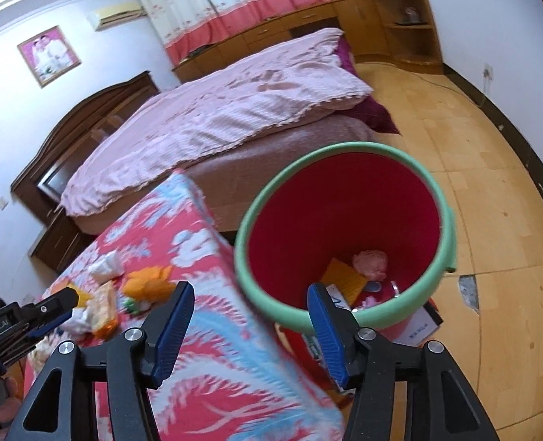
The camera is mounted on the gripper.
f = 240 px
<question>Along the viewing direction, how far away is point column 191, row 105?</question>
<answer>approximately 1257 mm</answer>
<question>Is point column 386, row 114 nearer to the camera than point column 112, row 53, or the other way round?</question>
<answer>point column 386, row 114</answer>
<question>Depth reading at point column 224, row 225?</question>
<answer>approximately 859 mm</answer>
